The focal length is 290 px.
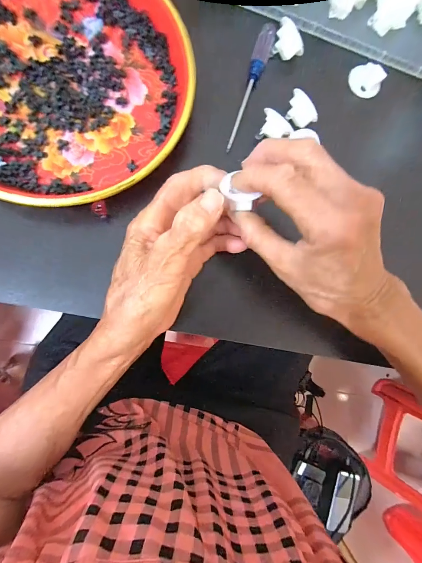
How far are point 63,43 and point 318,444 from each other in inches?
31.67

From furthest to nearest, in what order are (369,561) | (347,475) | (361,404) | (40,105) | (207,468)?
(369,561) > (361,404) > (347,475) > (207,468) > (40,105)

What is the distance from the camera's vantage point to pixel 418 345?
0.201 metres

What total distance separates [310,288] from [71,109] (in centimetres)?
24.3

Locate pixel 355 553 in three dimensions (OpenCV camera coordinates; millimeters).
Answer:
(674, 1267, 1311)

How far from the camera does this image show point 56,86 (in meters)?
0.248

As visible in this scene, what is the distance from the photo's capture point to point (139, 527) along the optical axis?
0.182 m

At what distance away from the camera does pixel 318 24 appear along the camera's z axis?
0.895ft

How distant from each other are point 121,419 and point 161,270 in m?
0.230

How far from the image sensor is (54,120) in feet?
0.809

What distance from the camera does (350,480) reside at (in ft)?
2.017

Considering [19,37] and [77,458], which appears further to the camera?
[77,458]

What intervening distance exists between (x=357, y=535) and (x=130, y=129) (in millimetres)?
1885

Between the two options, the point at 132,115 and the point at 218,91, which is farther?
the point at 218,91

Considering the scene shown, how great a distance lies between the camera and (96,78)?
252 millimetres

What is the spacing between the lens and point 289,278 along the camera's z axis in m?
0.198

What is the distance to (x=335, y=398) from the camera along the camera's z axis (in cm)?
114.5

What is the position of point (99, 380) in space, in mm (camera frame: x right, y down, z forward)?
(-84, 75, 218)

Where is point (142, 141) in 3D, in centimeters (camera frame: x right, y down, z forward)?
(-6.0, -12.3, 25.7)

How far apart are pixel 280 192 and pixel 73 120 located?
0.194m

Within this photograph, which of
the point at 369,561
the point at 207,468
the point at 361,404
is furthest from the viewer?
the point at 369,561

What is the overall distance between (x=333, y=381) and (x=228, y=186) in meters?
1.179

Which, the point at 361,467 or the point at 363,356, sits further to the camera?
the point at 361,467
